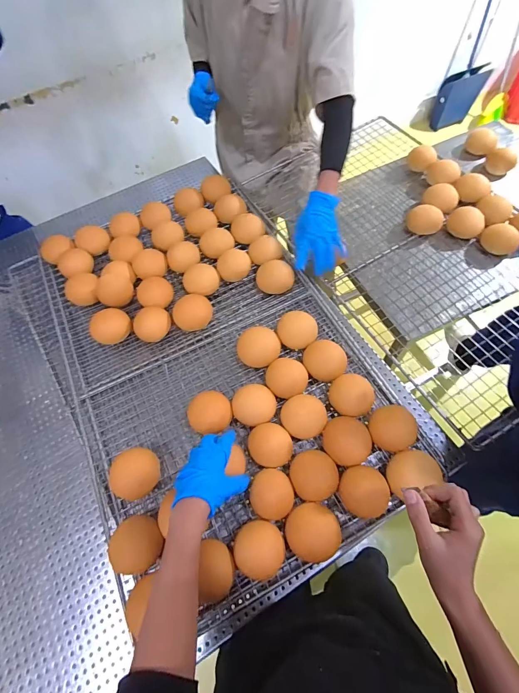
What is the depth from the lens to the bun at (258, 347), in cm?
66.9
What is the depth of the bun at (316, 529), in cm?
51.7
